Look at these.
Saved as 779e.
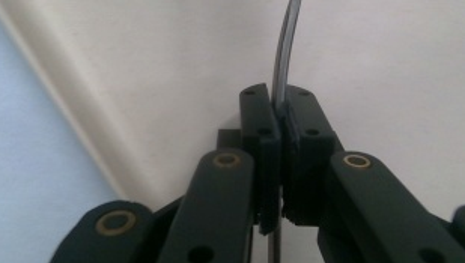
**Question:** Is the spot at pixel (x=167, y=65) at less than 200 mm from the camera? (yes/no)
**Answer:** yes

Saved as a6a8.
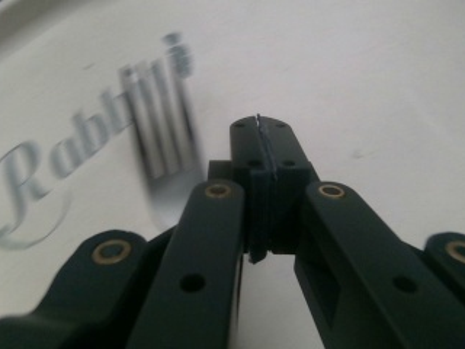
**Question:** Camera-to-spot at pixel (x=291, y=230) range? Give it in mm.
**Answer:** roughly 88 mm

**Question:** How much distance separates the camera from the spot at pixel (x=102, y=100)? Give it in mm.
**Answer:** roughly 122 mm

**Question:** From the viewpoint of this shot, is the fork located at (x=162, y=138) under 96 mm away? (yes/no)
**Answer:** no

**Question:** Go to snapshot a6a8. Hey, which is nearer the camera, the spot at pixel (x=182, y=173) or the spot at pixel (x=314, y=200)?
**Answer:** the spot at pixel (x=314, y=200)

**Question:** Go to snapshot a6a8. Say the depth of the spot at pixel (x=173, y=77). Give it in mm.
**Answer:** roughly 129 mm

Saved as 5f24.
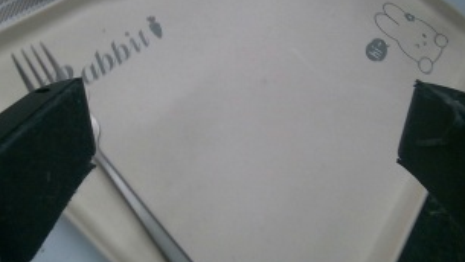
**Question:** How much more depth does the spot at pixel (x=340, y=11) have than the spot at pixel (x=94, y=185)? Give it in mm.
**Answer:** roughly 122 mm

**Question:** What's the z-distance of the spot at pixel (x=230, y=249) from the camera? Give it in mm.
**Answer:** roughly 187 mm

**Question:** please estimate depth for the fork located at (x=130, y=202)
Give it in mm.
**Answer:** roughly 181 mm

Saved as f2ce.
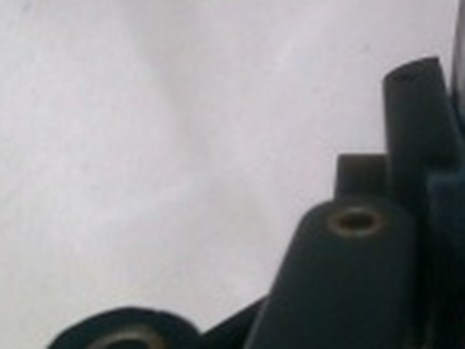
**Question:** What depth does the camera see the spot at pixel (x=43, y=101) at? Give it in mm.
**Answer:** roughly 209 mm

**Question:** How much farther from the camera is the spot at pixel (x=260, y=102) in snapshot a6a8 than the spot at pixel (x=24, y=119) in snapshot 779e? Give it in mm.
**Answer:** 23 mm

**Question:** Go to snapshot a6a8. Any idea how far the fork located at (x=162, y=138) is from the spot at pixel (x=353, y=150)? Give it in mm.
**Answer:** roughly 84 mm

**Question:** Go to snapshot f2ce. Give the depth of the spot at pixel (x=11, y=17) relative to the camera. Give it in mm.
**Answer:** roughly 217 mm

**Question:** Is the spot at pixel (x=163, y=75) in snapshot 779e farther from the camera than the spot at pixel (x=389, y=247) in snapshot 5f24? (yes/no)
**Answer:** no

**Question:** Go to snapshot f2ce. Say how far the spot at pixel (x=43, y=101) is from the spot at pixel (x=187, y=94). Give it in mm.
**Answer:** roughly 40 mm

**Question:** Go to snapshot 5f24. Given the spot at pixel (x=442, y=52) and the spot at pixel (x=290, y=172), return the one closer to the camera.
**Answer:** the spot at pixel (x=290, y=172)

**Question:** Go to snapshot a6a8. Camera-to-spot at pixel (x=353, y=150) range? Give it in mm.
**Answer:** roughly 141 mm

